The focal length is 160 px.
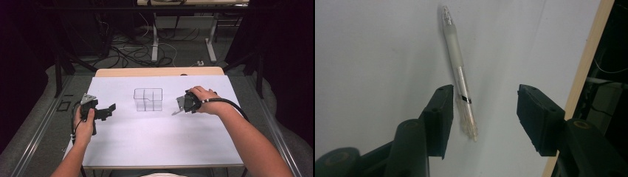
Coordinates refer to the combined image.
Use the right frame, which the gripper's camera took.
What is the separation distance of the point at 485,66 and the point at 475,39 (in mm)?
32

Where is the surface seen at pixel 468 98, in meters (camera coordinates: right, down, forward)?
(-0.003, 0.011, 0.168)

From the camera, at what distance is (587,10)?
0.261m

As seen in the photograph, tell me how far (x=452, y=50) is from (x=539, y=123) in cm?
10.3

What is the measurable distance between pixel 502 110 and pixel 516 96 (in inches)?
1.13

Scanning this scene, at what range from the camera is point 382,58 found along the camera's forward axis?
12.9 cm

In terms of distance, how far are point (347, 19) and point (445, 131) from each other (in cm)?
10.8

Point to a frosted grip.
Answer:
(453, 48)

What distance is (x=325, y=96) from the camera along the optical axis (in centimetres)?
11.7

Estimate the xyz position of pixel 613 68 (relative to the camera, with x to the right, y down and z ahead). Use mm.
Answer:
(1230, -172, 1375)

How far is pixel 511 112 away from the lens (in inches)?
8.84

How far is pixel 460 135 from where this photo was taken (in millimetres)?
188

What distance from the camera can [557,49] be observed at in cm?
24.5

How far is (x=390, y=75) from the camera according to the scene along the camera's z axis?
5.33 inches

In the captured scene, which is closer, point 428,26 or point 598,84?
point 428,26

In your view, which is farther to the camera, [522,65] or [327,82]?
[522,65]

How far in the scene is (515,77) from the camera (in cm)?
21.2

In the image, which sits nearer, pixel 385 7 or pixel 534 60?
pixel 385 7
